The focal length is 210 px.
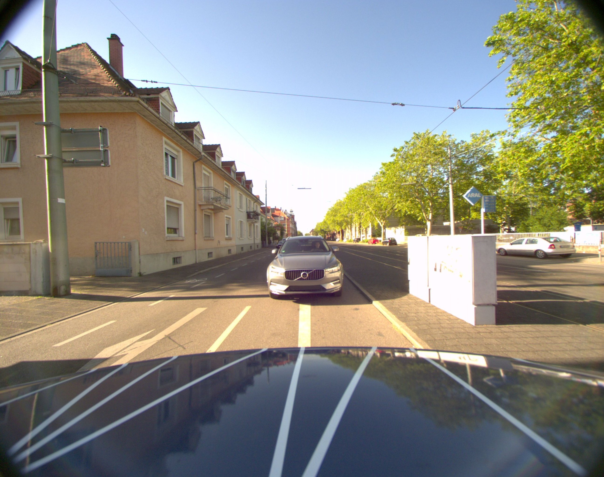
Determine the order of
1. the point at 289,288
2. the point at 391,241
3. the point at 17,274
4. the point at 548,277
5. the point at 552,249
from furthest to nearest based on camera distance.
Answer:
the point at 391,241 > the point at 552,249 > the point at 548,277 > the point at 17,274 > the point at 289,288

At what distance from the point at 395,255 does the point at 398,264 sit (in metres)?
5.03

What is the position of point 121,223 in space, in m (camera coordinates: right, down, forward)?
(-7.90, -0.74, 9.23)

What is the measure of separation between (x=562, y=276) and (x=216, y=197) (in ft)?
64.7

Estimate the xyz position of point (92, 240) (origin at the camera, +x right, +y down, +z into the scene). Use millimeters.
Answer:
(-9204, -33, 9247)

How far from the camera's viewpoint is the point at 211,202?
14355 millimetres

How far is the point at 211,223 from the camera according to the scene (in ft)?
54.8

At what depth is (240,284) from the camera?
8.29 meters

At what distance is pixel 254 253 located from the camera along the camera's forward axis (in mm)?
24085

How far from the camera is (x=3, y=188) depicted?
9220mm

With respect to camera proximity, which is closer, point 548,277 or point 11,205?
point 548,277

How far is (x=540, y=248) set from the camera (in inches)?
539

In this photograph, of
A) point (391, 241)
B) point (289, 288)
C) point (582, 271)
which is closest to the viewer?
point (289, 288)

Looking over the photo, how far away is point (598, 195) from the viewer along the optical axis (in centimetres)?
3826

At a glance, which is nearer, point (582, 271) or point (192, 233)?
point (582, 271)

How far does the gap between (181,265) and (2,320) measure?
7798mm

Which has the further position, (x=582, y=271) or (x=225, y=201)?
(x=225, y=201)

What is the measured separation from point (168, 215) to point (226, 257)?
26.1 ft

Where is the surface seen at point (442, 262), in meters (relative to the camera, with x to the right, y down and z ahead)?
(2.54, 0.40, 3.86)

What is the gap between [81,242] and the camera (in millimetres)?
9232

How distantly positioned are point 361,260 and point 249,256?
11462 millimetres

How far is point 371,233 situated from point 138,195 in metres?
66.1

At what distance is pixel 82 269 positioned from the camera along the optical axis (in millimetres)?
9216
